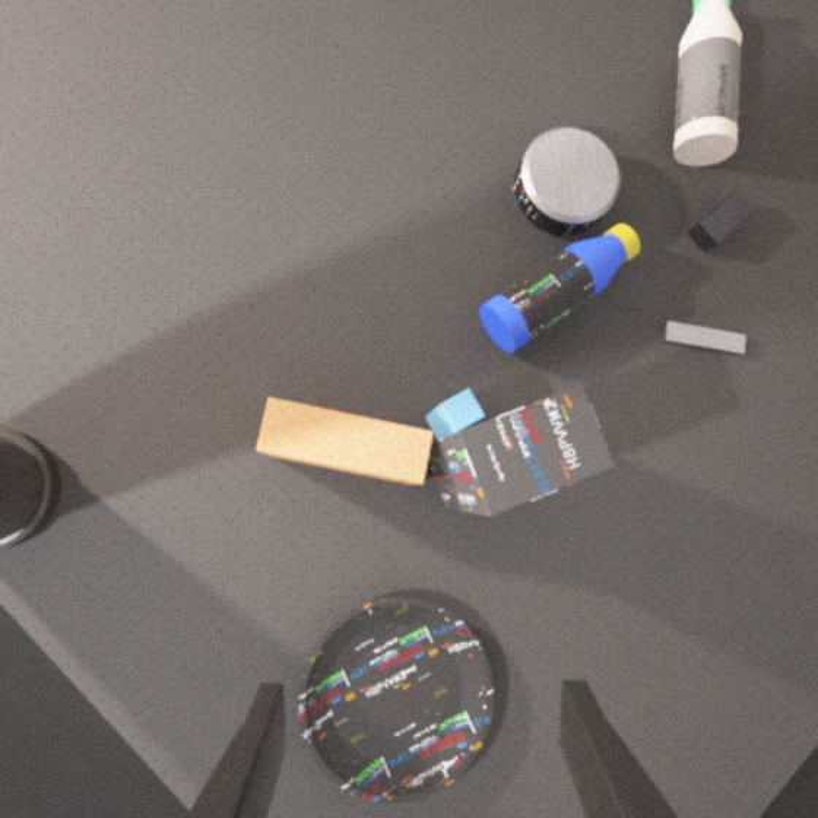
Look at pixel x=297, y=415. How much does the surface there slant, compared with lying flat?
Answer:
0°.
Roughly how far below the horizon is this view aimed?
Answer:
81°.
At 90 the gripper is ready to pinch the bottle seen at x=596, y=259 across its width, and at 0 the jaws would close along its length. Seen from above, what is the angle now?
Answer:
35°.
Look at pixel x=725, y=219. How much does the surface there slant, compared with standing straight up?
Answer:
90°.
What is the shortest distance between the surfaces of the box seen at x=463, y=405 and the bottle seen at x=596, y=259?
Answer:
6.1 cm.
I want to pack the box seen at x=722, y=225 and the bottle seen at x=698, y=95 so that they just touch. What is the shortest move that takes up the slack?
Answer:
3.0 cm.
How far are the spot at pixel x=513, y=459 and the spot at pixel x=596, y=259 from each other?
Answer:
22.0 cm.
